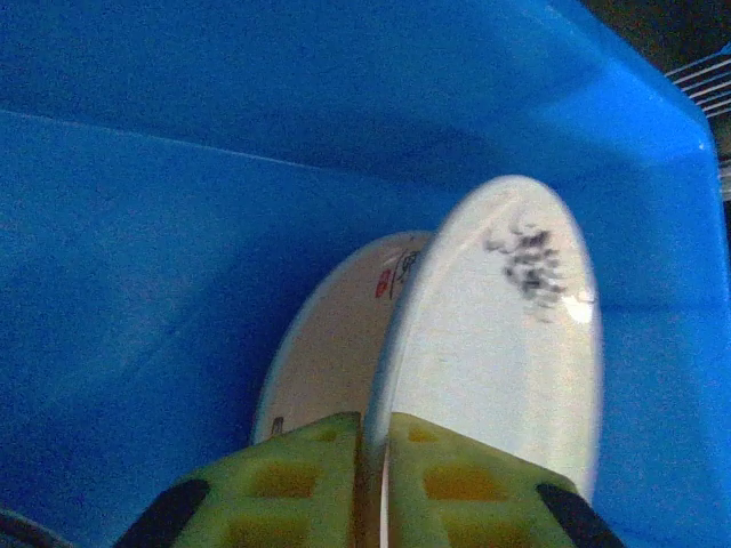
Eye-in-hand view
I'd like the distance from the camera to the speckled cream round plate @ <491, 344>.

0.142m

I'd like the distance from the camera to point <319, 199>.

0.159m

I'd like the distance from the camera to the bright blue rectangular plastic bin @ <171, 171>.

0.127m

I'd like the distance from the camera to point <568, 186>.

0.199m

